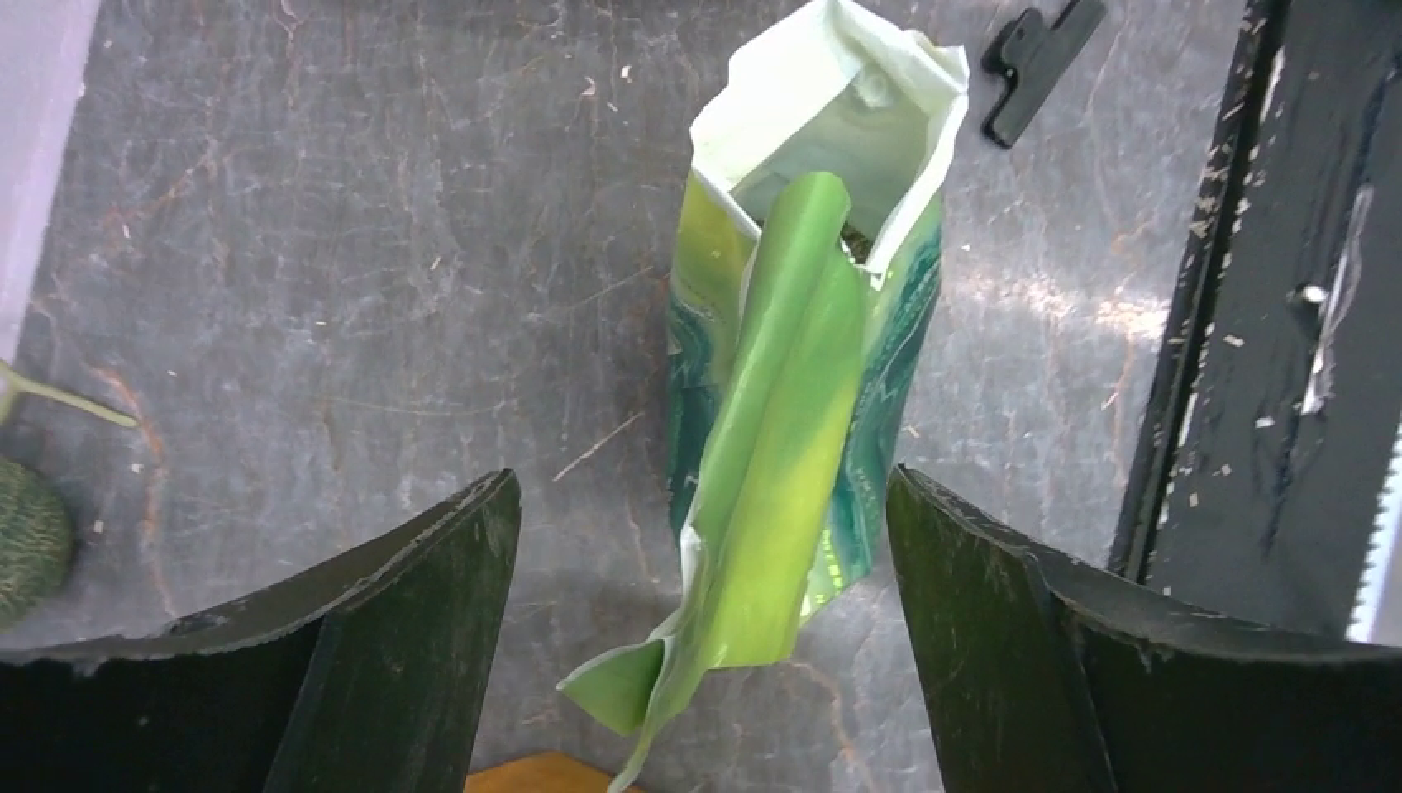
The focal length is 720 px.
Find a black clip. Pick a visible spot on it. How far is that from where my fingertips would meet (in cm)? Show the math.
Where the fingertips would meet: at (704, 488), depth: about 14.9 cm
Black clip: at (1032, 68), depth: about 41.9 cm
Ahead = object depth - fingertip depth = 41.9 - 14.9 = 27.0 cm
Right of the fingertips: about 19.1 cm
Down from the fingertips: about -21.4 cm
Straight-line distance = sqrt(ahead^2 + right^2 + down^2) = sqrt(27.0^2 + 19.1^2 + (-21.4)^2) = 39.4 cm
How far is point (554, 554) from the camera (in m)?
0.441
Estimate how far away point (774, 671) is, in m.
0.431
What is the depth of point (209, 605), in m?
0.455
